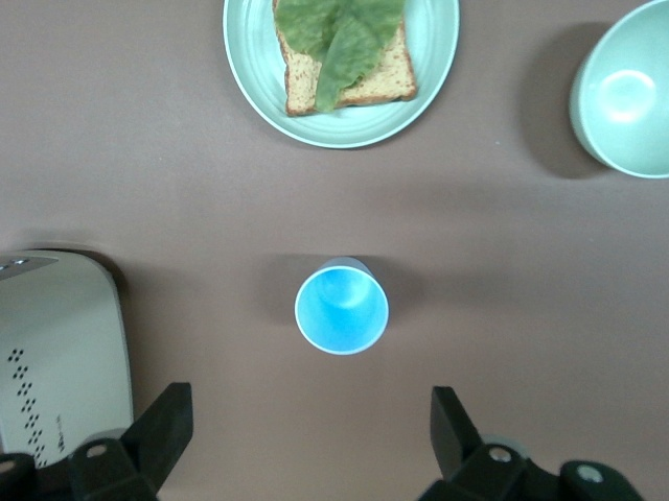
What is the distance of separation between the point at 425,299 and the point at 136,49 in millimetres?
366

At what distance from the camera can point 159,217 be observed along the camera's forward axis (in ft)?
1.335

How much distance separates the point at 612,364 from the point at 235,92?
0.469 metres

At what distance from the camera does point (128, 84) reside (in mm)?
379

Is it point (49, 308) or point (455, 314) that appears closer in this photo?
point (49, 308)

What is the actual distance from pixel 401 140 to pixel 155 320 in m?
0.316

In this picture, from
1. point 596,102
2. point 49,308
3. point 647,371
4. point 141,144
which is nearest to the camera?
point 49,308

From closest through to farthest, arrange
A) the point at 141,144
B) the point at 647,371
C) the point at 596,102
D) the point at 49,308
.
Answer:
the point at 49,308 → the point at 596,102 → the point at 141,144 → the point at 647,371

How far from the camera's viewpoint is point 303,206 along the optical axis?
0.399 meters

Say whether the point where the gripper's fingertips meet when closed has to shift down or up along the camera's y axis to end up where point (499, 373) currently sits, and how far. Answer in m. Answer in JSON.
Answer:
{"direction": "down", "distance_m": 0.063}

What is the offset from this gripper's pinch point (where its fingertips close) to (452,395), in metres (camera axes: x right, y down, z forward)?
(0.050, -0.013, -0.024)

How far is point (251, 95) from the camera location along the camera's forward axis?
1.167 ft

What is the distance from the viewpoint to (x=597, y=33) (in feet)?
1.163

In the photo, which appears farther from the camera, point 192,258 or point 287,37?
point 192,258

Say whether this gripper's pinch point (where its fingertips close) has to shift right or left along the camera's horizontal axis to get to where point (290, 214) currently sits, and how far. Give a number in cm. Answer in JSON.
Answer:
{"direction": "left", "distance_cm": 3.7}

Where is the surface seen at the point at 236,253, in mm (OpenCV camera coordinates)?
(-103, -2, 412)

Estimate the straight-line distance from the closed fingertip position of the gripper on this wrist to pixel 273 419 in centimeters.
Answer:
31.8

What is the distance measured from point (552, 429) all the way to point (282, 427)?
0.297 m

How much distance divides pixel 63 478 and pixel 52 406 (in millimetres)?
273

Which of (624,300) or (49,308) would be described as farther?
(624,300)

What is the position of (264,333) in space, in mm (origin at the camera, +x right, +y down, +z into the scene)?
(-77, 83, 430)

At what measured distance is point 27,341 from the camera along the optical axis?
0.296 meters

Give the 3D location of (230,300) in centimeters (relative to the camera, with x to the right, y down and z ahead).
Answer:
(-11.2, 4.7, 42.3)

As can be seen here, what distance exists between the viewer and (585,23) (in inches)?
13.89

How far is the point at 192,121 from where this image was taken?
385mm

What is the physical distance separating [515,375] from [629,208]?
20.0 centimetres

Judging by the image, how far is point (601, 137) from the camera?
0.357 meters
